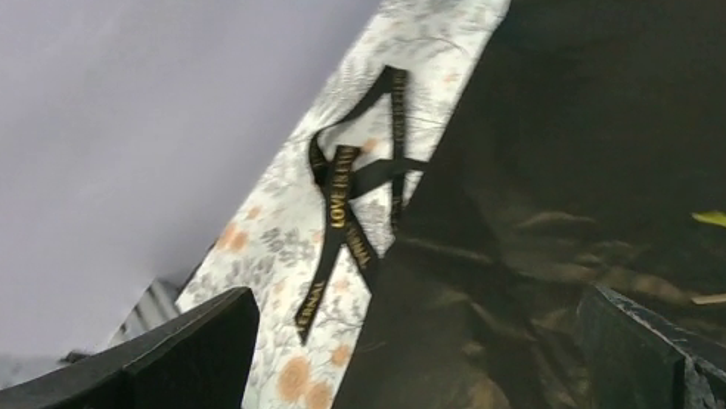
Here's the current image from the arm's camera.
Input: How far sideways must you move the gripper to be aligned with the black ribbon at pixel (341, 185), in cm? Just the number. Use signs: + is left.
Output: +7.2
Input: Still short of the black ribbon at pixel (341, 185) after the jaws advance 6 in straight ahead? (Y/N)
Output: Y
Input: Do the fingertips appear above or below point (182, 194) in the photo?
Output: below
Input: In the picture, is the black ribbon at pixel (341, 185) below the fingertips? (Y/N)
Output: N
